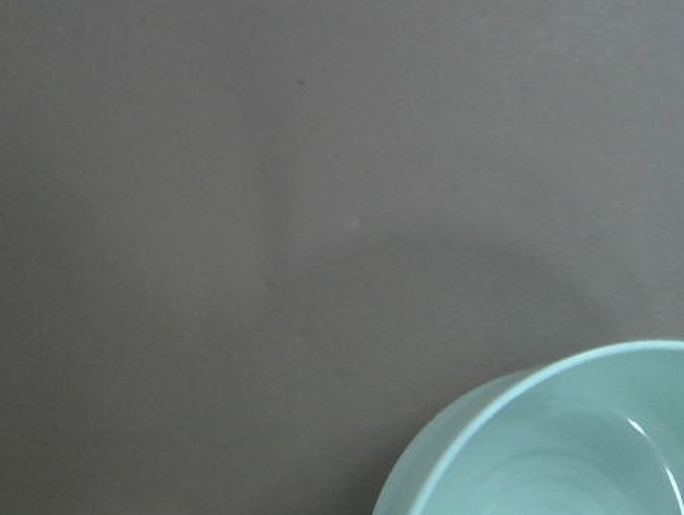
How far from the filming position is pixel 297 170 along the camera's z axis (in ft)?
0.63

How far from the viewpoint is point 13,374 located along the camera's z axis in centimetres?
17.7

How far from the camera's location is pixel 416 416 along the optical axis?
192 mm

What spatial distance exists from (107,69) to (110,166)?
0.084 feet

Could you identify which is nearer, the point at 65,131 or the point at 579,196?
the point at 65,131

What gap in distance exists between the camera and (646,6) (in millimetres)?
208

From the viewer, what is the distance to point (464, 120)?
19.8 centimetres

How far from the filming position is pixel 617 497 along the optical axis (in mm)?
196

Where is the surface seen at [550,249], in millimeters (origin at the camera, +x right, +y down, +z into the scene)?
(58, -2, 200)

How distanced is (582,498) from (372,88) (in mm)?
124

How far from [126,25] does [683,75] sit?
0.520 feet

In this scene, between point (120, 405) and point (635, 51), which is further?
point (635, 51)

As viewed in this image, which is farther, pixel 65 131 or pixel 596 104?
pixel 596 104

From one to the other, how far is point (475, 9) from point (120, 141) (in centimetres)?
10.5

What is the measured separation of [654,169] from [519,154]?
40 mm

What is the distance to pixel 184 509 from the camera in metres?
0.18

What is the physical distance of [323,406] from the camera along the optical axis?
0.19 m

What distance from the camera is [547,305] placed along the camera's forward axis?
0.20 m

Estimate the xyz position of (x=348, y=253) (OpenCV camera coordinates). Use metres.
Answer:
(0.002, -0.001, 0.192)

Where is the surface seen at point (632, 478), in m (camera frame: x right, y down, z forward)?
(0.078, 0.059, 0.196)
